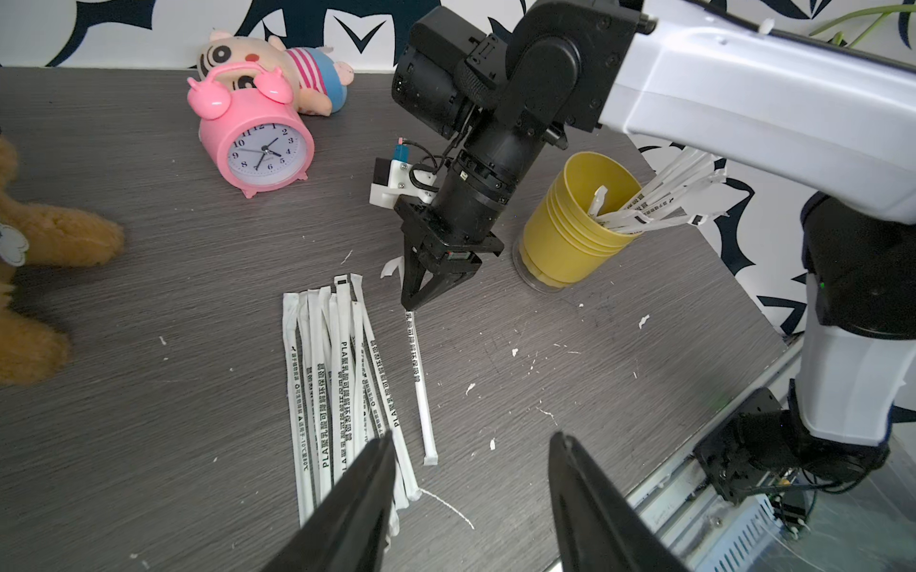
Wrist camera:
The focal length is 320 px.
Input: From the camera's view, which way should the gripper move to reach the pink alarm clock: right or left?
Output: left
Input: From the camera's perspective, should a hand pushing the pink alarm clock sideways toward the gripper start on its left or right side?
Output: left
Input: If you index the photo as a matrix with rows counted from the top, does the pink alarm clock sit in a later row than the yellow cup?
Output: no
